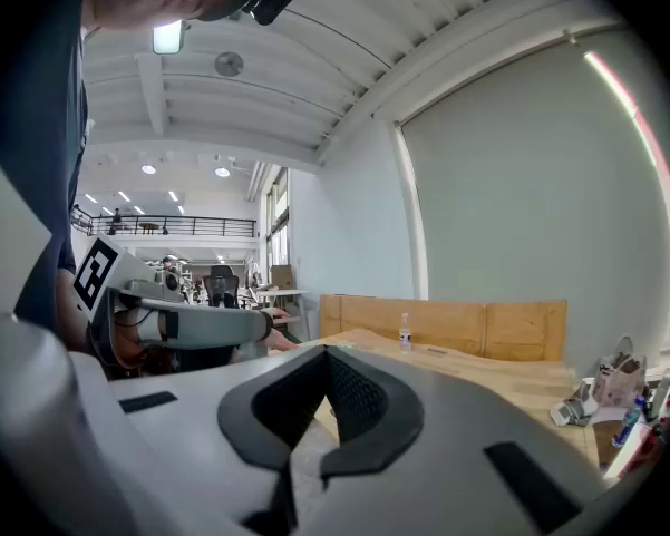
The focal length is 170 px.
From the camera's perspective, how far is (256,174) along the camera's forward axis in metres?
5.377

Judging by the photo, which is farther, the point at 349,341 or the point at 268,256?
the point at 268,256

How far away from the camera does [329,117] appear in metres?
1.615

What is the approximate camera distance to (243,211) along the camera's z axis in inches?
244.84

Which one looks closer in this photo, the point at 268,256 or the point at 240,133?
the point at 240,133

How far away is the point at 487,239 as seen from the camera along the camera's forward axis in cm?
83.3

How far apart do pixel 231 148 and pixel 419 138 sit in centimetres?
197.5

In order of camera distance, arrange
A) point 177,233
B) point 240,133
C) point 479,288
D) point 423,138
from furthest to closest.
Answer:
point 177,233 > point 240,133 > point 423,138 > point 479,288

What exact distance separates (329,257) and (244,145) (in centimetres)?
170.2

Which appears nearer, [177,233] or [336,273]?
[336,273]

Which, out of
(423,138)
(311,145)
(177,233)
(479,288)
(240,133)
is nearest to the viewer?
(479,288)

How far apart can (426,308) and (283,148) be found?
232.9cm

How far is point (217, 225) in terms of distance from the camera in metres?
5.851

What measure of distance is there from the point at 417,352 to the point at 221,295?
2.518 meters

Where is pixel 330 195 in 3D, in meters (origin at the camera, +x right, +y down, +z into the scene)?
(-0.054, -0.901, 1.997)

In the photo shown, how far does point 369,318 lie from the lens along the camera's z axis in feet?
4.528

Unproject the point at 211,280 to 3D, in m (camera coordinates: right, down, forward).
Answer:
(-1.753, 0.175, 2.070)

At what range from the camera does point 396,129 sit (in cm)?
129.0

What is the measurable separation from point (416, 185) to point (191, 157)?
6.840 metres

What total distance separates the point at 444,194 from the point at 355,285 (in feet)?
3.604

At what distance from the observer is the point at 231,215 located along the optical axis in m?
5.968

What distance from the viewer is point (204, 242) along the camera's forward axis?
18.295 feet

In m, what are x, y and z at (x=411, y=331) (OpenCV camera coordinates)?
(0.520, 0.429, 1.047)
